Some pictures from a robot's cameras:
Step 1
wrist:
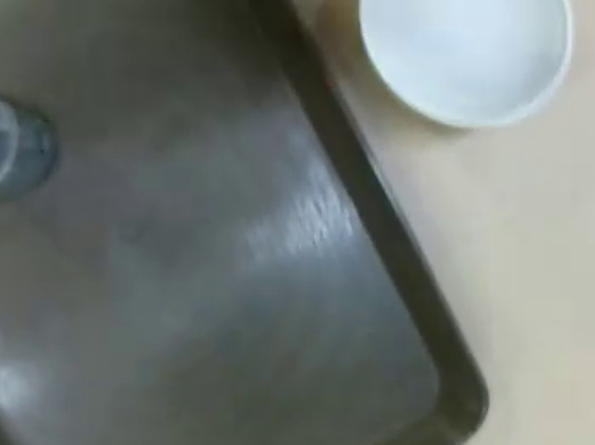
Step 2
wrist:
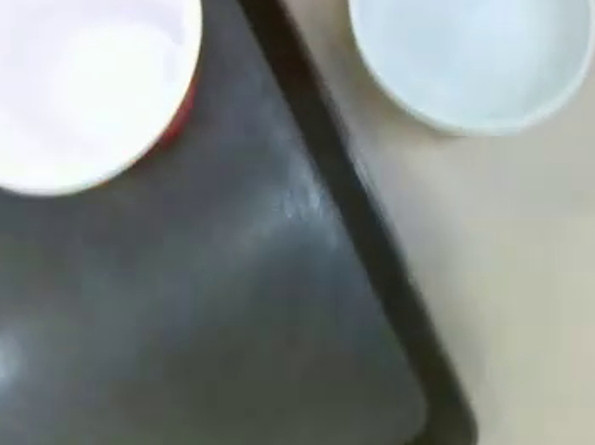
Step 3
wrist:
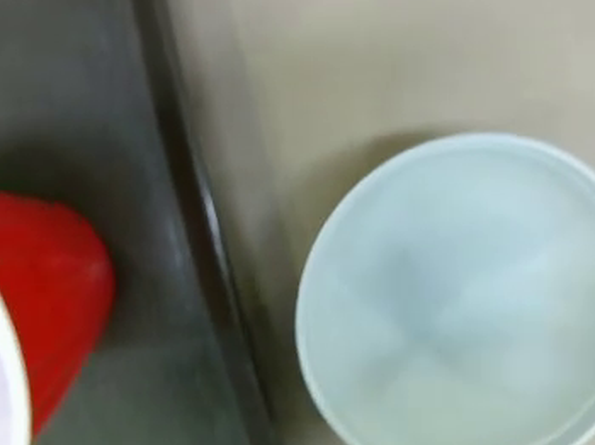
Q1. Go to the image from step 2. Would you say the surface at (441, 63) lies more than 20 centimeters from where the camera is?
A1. yes

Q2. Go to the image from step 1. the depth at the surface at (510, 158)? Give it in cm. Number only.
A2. 35.0

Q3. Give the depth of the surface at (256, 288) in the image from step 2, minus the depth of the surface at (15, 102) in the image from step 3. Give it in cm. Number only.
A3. 8.9

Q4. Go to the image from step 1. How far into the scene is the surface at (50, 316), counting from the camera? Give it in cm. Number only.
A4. 32.4

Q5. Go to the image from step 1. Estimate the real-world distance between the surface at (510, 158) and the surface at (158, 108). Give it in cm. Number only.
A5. 20.4

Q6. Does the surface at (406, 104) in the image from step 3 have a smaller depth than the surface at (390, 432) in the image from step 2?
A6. yes

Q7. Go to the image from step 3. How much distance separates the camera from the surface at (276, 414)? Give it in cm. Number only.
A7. 23.1

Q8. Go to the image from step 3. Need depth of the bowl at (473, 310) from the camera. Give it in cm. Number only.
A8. 23.0

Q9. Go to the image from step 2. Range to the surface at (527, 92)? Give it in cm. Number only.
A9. 29.3

